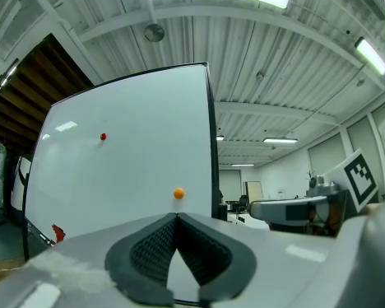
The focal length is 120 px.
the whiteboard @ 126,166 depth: 37cm
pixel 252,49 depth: 133cm
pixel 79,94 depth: 48cm
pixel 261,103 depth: 239cm
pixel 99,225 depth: 31cm
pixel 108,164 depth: 37cm
